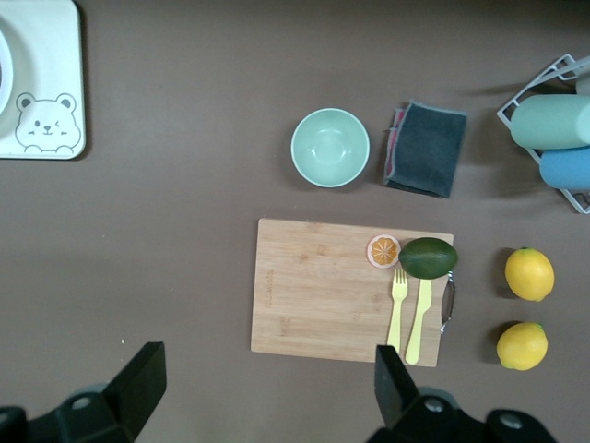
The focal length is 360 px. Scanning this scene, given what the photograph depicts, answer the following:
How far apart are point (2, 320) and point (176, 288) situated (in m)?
0.338

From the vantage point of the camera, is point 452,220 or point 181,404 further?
point 181,404

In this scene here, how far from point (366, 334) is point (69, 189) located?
0.583 metres

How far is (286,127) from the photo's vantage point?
0.602m

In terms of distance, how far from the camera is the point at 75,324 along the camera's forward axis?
65.4 centimetres

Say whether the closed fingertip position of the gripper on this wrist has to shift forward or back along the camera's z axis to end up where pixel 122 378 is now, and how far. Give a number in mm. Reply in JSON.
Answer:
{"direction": "back", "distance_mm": 44}

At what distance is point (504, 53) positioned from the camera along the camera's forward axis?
1.891 feet

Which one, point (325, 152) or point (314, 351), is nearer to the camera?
point (325, 152)

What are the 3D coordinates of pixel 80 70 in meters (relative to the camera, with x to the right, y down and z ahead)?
(-0.367, -0.258, 0.598)

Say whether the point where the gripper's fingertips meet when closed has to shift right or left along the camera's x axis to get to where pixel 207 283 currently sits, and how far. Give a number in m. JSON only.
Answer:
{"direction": "left", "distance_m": 0.149}

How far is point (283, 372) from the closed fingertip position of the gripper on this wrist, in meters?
0.529

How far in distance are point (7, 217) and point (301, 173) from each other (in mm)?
538

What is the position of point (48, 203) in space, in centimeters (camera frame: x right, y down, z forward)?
(-44.4, -3.5, 63.1)

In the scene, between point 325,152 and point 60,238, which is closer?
point 325,152

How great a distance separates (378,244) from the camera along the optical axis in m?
0.599

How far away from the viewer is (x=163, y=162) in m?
0.616

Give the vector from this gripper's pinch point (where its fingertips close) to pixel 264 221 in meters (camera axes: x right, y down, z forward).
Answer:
(-0.046, -0.063, 0.444)

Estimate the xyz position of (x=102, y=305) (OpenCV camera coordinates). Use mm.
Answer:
(-356, 150, 648)

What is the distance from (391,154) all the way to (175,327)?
486 mm

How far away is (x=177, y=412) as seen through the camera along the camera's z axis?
26.19 inches

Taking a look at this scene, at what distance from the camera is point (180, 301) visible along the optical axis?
0.642 meters

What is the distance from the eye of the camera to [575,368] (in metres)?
0.629

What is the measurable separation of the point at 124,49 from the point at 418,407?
2.255 feet

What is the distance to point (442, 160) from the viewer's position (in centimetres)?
58.2

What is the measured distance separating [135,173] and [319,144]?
1.064ft
